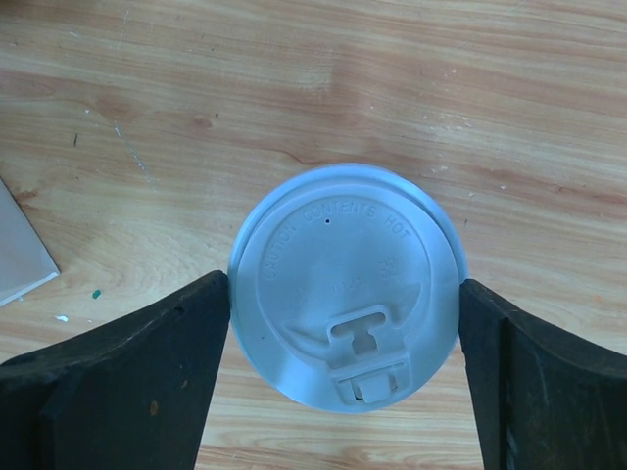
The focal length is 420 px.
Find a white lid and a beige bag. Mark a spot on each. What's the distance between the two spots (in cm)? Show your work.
White lid: at (348, 271), depth ≈ 14.4 cm
Beige bag: at (2, 264), depth ≈ 20.3 cm
Difference across the image ≈ 17.1 cm
Depth difference = 20.3 − 14.4 = 5.9 cm
Distance = √(difference across the image² + depth difference²) = √(17.1² + 5.9²) = 18.1 cm
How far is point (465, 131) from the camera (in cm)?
23.9
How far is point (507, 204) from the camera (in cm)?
24.4
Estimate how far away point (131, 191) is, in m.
0.236
